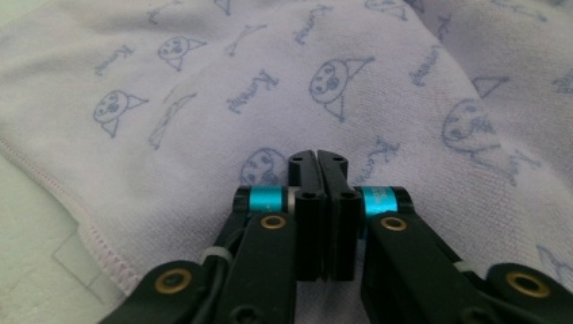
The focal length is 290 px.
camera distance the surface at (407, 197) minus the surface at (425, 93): -5.5 cm
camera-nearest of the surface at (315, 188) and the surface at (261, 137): The surface at (315, 188)
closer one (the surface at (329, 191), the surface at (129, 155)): The surface at (329, 191)
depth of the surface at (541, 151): 13.3 cm
